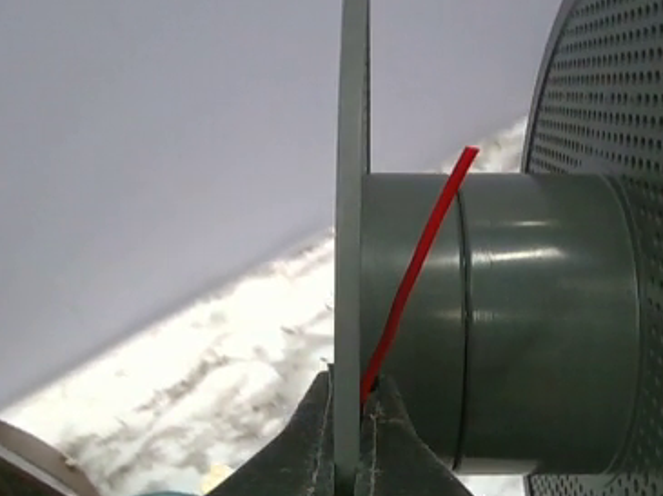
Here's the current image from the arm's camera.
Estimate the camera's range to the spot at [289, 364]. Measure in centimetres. The spot at [289, 364] sits about 72.0 centimetres away.
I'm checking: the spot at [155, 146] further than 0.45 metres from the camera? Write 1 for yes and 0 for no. 1
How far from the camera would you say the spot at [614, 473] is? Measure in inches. Depth: 6.2 inches.
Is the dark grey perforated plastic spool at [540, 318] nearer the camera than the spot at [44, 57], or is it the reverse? Pretty sure it's the dark grey perforated plastic spool at [540, 318].
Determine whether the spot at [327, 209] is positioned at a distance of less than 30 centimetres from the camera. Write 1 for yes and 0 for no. 0
